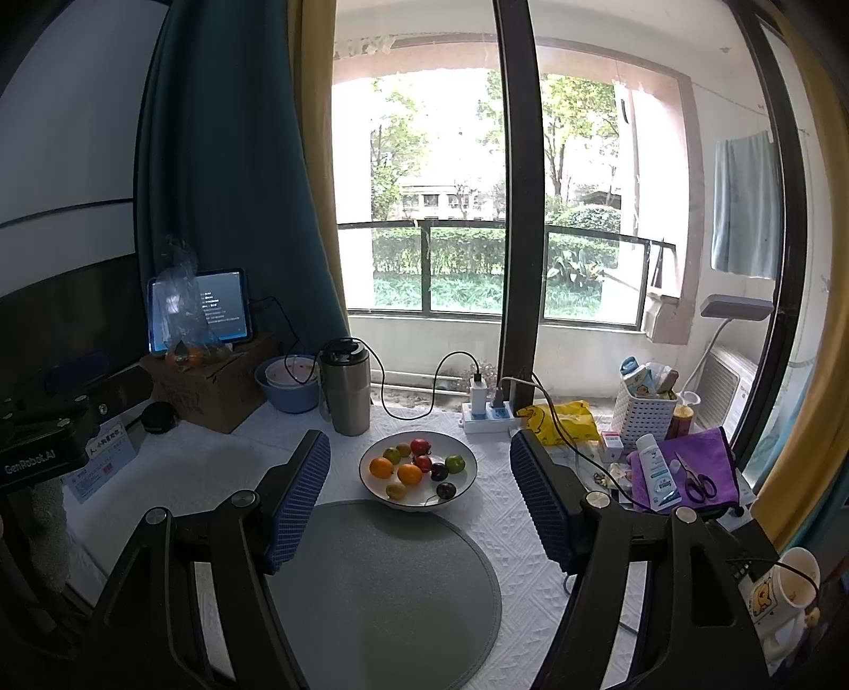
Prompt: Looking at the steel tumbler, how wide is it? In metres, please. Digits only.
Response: 0.088

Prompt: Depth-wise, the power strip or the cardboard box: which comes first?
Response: cardboard box

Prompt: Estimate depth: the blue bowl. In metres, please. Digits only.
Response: 0.583

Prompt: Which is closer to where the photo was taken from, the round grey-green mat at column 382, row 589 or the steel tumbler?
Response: round grey-green mat

